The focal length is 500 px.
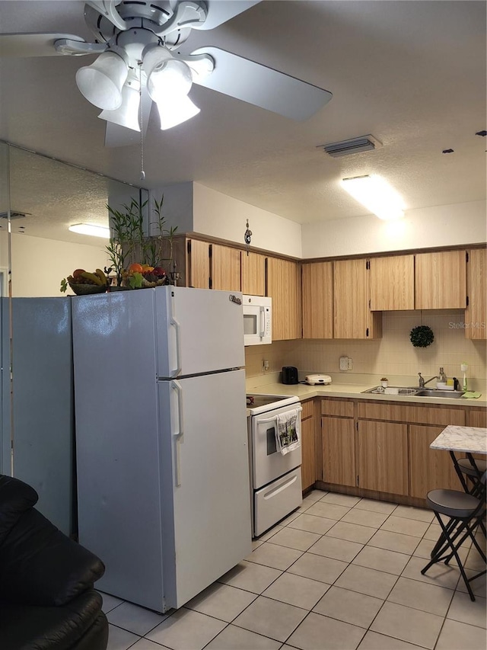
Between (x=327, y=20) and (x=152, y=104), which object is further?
(x=152, y=104)

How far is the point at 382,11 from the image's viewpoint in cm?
164

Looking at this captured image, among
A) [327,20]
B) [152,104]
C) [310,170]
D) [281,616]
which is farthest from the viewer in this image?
[310,170]

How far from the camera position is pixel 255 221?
4.20m

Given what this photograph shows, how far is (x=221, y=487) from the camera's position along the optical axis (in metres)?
2.91

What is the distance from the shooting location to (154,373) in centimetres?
263

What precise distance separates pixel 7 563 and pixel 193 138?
2.22 metres

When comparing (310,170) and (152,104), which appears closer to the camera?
(152,104)

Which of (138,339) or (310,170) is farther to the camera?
(310,170)

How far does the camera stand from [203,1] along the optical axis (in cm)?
135

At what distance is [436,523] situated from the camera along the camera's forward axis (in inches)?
147

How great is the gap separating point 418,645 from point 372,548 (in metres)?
1.03

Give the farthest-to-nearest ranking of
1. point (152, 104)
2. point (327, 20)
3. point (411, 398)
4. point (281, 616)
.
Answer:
point (411, 398), point (281, 616), point (152, 104), point (327, 20)

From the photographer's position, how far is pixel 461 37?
5.87 feet

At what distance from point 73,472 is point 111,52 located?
2385 mm

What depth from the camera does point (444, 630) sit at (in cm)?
242

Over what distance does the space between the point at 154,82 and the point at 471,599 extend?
9.53 ft

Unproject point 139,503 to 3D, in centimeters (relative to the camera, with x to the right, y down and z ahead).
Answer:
(-56, 96, 268)

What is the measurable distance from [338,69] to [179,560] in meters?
2.41

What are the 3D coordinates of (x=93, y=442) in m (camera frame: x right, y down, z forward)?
(-0.86, 0.68, 2.89)

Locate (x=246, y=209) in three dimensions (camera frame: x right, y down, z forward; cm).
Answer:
(2, -94, 408)

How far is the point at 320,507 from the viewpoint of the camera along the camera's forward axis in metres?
4.13

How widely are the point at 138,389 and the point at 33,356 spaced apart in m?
0.75
